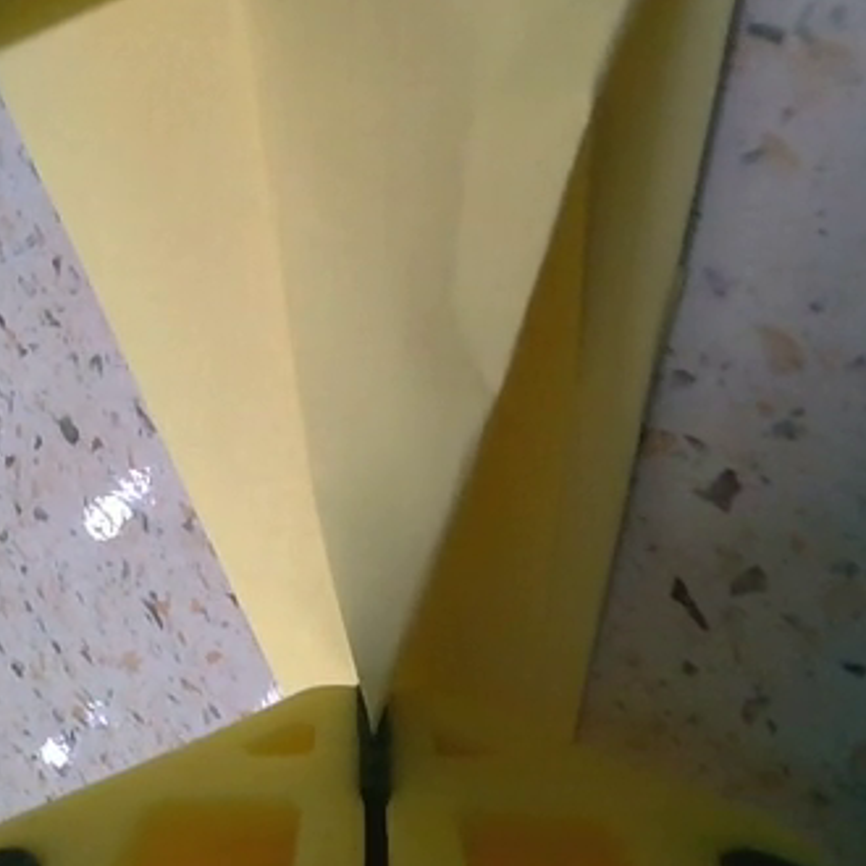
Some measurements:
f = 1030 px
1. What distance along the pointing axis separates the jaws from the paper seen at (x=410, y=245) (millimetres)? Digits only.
13
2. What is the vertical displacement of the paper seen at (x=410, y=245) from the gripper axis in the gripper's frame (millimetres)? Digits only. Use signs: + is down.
-43
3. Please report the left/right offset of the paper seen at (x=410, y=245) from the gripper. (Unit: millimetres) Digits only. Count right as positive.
3
